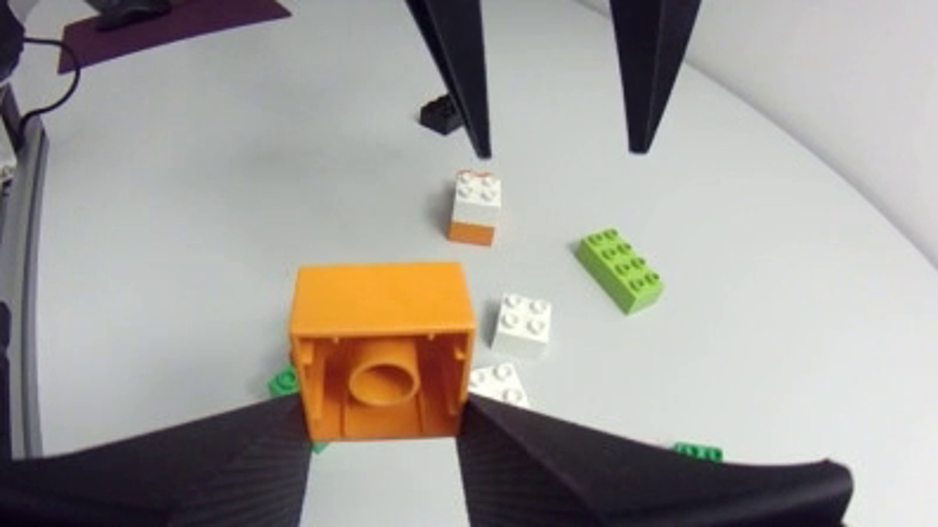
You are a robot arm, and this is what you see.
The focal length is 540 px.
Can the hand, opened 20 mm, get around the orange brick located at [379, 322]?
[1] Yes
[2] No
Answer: [2] No
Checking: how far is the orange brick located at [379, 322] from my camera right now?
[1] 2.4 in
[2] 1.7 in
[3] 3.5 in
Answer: [3] 3.5 in
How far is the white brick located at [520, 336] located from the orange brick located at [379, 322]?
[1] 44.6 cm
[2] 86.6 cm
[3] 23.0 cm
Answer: [3] 23.0 cm
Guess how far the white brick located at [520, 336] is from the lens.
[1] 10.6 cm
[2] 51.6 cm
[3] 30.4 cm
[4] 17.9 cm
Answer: [3] 30.4 cm
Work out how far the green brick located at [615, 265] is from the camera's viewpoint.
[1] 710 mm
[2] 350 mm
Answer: [2] 350 mm
